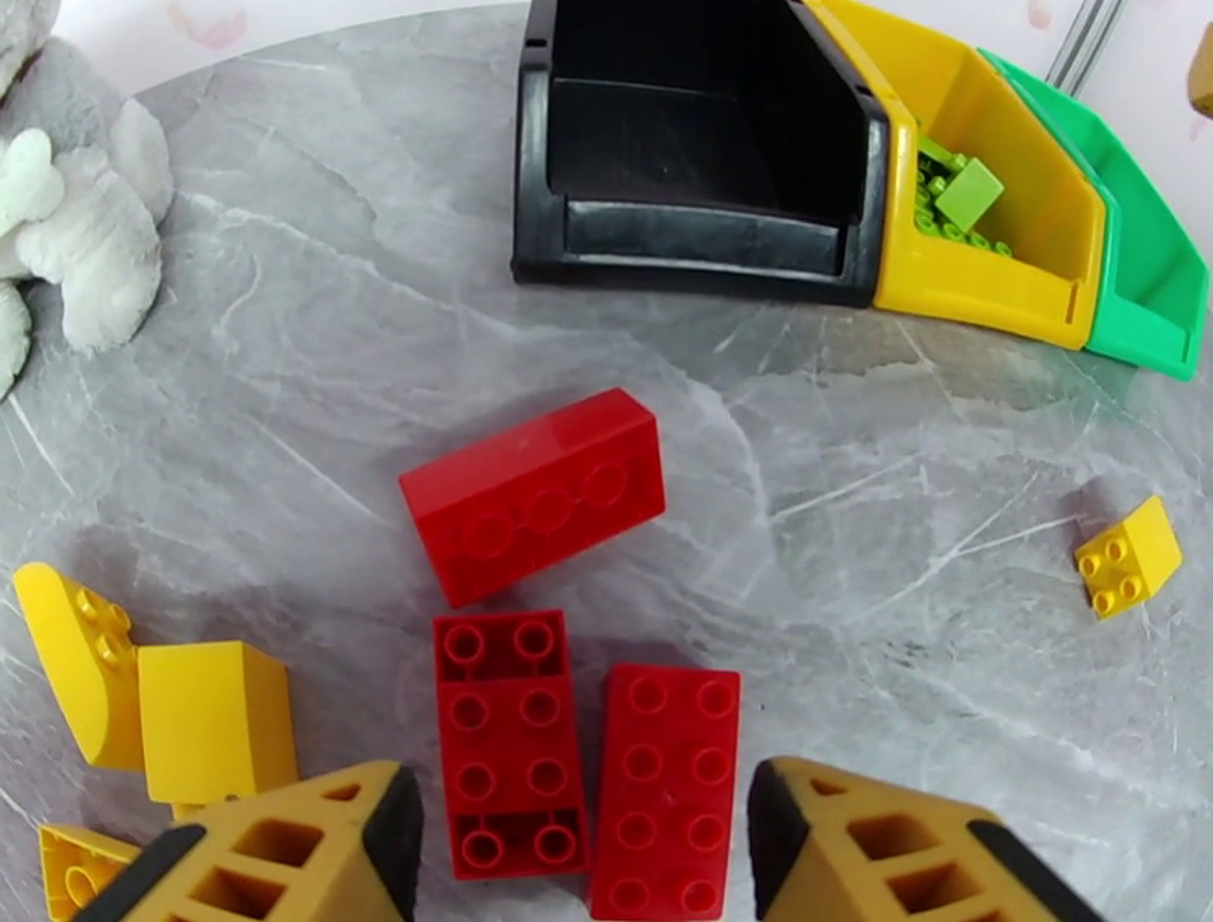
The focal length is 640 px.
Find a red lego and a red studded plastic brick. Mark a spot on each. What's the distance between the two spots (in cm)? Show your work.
Red lego: pixel (507, 722), depth ≈ 13.1 cm
Red studded plastic brick: pixel (507, 507), depth ≈ 14.9 cm
Gap across the image ≈ 4.6 cm
Depth gap = 14.9 − 13.1 = 1.8 cm
Distance = √(gap across the image² + depth gap²) = √(4.6² + 1.8²) = 4.9 cm
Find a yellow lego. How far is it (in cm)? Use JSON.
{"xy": [78, 628], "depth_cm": 11.9}
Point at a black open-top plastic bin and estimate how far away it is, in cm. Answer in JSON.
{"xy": [705, 138], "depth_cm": 26.4}
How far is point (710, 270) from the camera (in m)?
0.19
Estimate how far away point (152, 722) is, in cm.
11.4
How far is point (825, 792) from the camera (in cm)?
7.5
